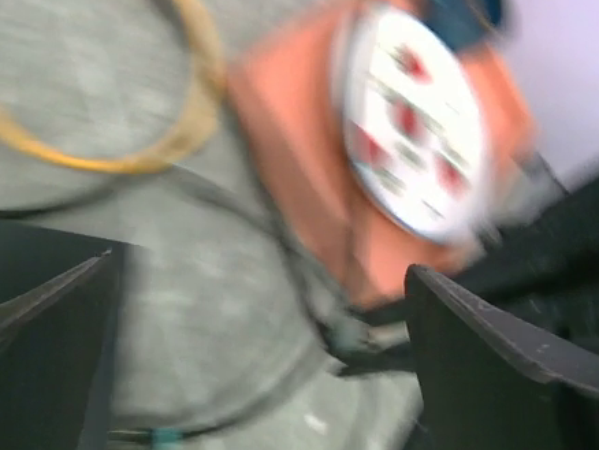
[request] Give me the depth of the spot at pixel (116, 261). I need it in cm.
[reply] approximately 28 centimetres
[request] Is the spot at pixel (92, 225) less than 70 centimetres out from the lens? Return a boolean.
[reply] true
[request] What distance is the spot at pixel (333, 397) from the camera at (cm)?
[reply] approximately 39 centimetres
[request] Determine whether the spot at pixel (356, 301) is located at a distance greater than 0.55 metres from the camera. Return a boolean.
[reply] false
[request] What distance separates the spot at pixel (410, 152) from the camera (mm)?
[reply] approximately 456 millimetres
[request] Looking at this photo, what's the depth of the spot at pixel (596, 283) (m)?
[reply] approximately 0.18 metres
